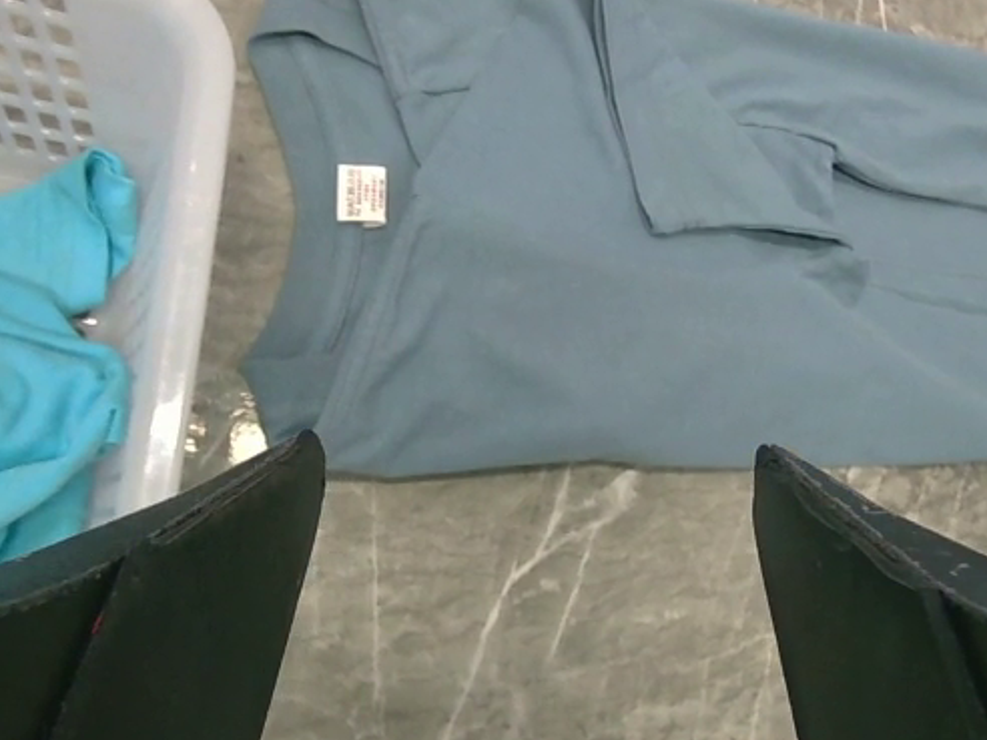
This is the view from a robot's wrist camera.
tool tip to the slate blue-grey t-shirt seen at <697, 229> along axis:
23.1 centimetres.
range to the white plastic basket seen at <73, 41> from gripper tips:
21.1 centimetres.
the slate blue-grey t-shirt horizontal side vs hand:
Right.
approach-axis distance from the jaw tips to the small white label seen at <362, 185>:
20.0 centimetres.
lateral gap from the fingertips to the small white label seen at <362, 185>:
Left: 8.7 centimetres.
